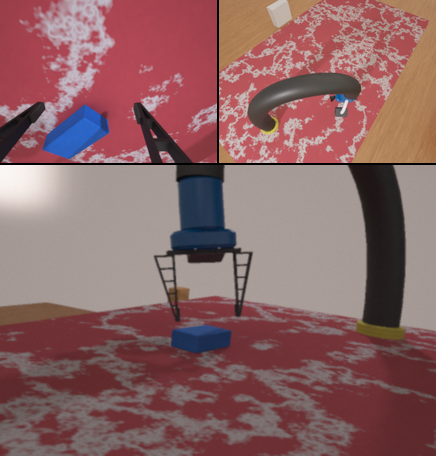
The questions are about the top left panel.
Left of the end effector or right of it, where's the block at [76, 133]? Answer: Left.
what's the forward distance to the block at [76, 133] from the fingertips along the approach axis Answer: 0.008 meters.
